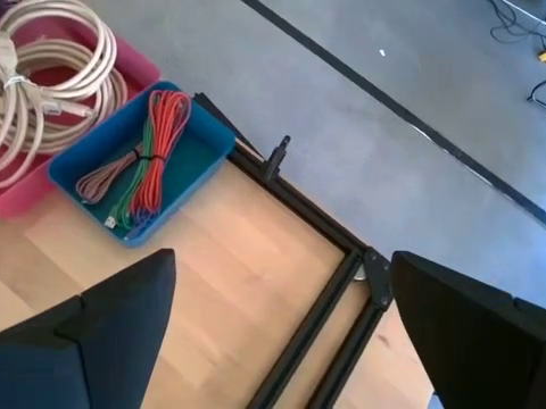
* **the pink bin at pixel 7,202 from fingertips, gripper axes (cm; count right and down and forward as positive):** (-26, 8, 26)
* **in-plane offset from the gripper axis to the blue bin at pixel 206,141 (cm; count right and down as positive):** (-7, 4)
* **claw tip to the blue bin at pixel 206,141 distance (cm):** 40
